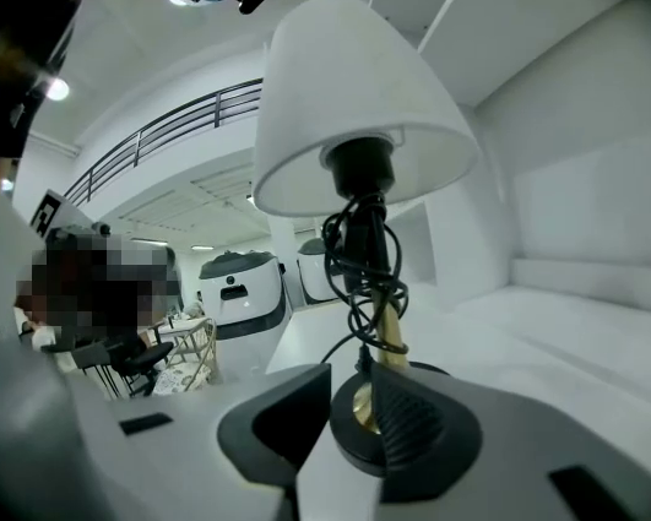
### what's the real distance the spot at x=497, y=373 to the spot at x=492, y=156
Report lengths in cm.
about 48.9 centimetres

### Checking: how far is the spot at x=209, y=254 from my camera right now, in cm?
about 568.9 centimetres

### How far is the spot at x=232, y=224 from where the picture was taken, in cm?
about 484.0 centimetres

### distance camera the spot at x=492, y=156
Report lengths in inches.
about 12.8 inches

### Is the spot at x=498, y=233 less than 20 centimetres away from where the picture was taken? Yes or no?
no

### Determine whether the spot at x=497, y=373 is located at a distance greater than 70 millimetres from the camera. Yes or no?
yes

